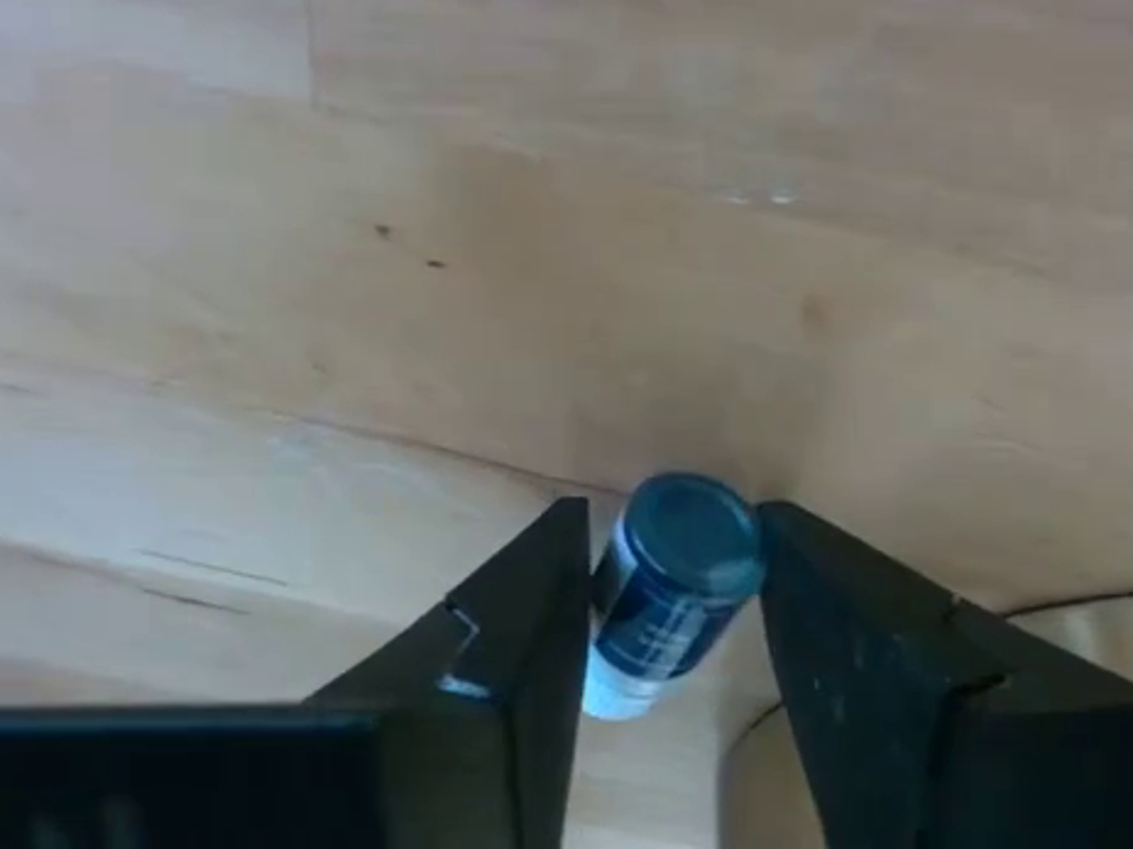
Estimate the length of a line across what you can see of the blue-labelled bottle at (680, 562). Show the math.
Physical size: about 2.9 cm
Edge pixels: (666, 688), (690, 474)
Apparent size = sqrt((690 - 666)^2 + (688 - 474)^2) = 215 px
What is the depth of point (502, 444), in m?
0.101
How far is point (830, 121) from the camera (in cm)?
6.8
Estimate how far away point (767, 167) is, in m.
0.073
